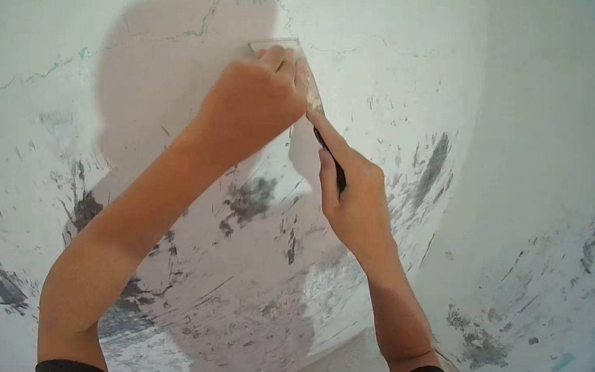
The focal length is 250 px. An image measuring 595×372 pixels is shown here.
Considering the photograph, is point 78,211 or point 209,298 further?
point 209,298

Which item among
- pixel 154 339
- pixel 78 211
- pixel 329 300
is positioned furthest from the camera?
pixel 329 300

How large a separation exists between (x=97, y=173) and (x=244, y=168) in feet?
0.65

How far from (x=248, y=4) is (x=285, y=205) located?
12.06 inches

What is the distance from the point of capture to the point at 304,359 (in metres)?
1.01

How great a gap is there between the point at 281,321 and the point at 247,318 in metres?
0.14

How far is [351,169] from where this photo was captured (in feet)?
0.78

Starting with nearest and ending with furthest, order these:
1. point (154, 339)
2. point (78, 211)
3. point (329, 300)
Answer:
1. point (78, 211)
2. point (154, 339)
3. point (329, 300)

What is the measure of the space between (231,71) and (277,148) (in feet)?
0.60

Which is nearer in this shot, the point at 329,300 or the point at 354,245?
the point at 354,245

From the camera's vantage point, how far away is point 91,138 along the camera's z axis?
8.02 inches

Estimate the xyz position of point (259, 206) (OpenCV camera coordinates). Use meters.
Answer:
(-0.059, 0.032, 0.388)

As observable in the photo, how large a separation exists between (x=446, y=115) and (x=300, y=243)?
20.46 inches

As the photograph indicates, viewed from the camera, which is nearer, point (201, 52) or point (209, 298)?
point (201, 52)

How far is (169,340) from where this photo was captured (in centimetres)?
44.5

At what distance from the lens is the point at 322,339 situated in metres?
0.94

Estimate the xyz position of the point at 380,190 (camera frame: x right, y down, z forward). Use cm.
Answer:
(8.4, 0.5, 24.6)

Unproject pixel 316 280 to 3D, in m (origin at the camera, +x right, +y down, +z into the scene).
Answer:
(0.052, 0.242, 0.610)

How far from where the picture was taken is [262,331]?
0.62 metres

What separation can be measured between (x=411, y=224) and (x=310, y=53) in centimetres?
67.8

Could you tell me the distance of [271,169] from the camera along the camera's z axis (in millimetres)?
364

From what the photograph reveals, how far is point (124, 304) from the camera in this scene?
33.5cm

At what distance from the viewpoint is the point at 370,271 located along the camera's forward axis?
26.1cm
